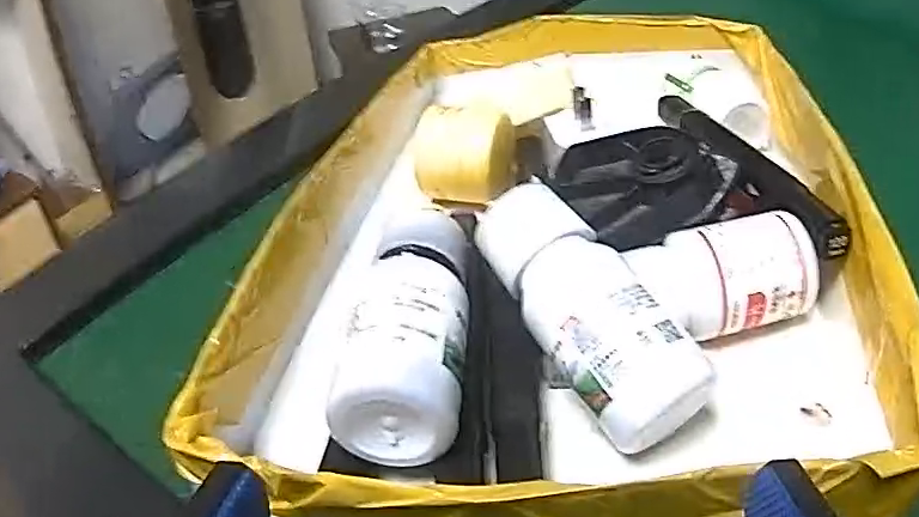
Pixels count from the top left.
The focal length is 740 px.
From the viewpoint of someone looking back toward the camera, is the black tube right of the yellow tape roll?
no
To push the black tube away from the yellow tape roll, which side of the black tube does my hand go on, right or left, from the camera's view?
left
